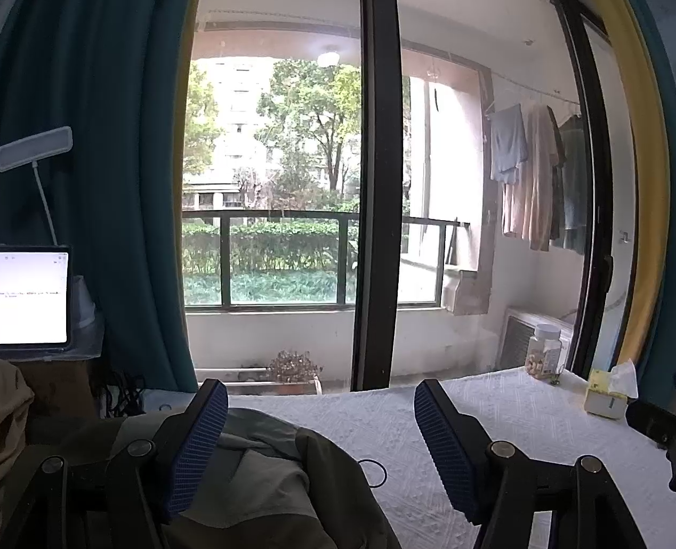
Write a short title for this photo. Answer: Room Overlooking a Leafy Balcony
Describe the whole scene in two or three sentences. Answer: Two black gripper jaws reach over a white textured surface with a dark green and grey garment on it, beside a lit screen, a clear jar and a tissue box. Behind them, a large dark-framed glass door with teal and yellow curtains looks onto a balcony where clothes are hanging. Beyond the balcony railing are hedges, trees and a pale building.
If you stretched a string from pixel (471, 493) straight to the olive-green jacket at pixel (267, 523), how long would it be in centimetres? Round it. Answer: 22
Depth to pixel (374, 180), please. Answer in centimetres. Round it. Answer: 60
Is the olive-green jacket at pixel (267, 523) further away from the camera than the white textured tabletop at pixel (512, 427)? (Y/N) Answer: N
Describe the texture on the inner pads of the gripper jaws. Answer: Fine parallel ridges
